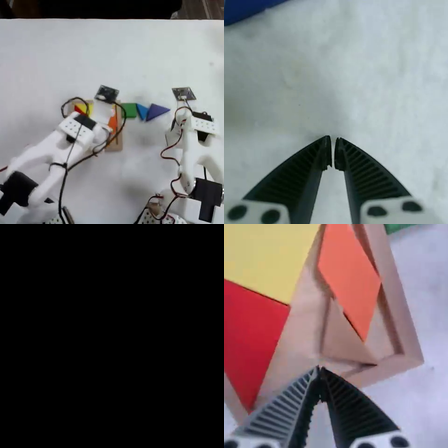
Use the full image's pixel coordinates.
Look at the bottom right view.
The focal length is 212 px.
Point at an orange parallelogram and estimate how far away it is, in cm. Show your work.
Position in the image: (351, 285)
Edges: (332, 290), (374, 266)
Span in the image = sqrt((374 - 332)^2 + (290 - 266)^2) = 48 px
Actual span: about 2.6 cm
Distance = focal length * actual span / span in the image = 212 * 2.6 / 48 = 11.5 cm
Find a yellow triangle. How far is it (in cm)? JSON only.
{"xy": [253, 252], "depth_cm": 10.6}
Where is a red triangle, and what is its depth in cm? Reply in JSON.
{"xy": [234, 331], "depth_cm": 11.6}
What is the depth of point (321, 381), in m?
0.12
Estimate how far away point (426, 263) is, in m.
0.12
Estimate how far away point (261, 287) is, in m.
0.11
